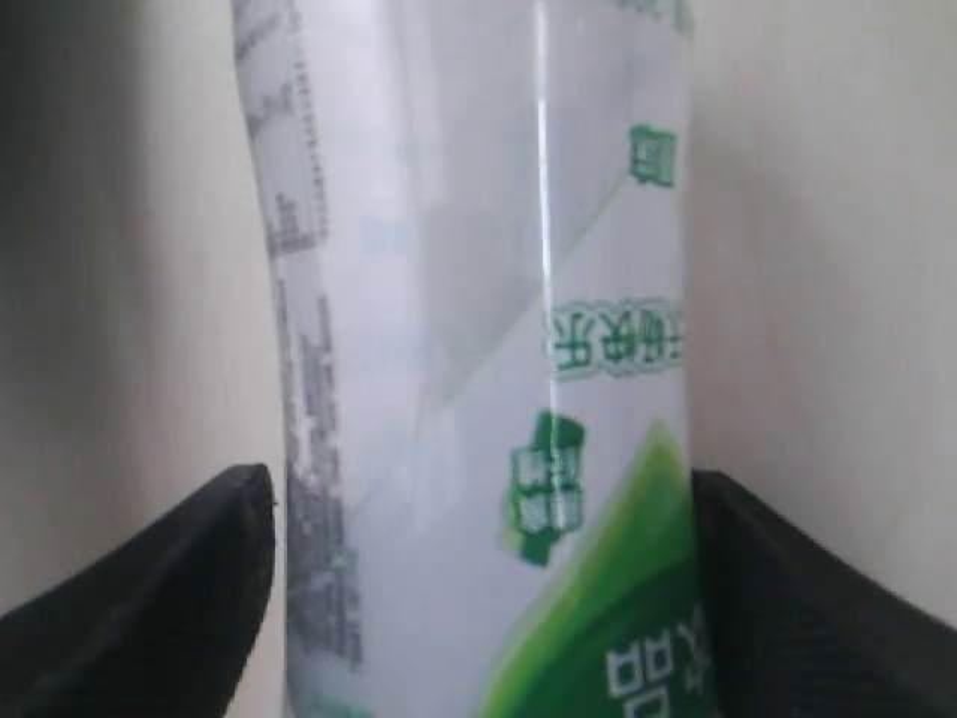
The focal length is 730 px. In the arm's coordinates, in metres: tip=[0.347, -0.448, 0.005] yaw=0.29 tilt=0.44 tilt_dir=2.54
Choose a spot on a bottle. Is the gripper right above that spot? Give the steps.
Bottle: at (479, 376)
Going straight down, the gripper lands at: (486, 521)
Error right in the picture ≈ 0.010 m
Error up in the picture ≈ 0.027 m
Picture right, in the arm's axes = (cos(yaw), sin(yaw)) = (cos(0.29), sin(0.29)) = (0.958, 0.286)
Picture up, in the arm's axes = (-sin(yaw), cos(yaw)) = (-0.286, 0.958)
Move = error right · picture right + error up · picture up = 0.010 · (0.958, 0.286) + 0.027 · (-0.286, 0.958) = (0.002, 0.029) m
Goal = tip + move = (0.347, -0.448) + (0.002, 0.029) = (0.349, -0.419) m
Length of the move = √(0.002² + 0.029²) = 0.029 m
Lined up (within 0.02 m)? 0.029 ≥ 0.02, so no
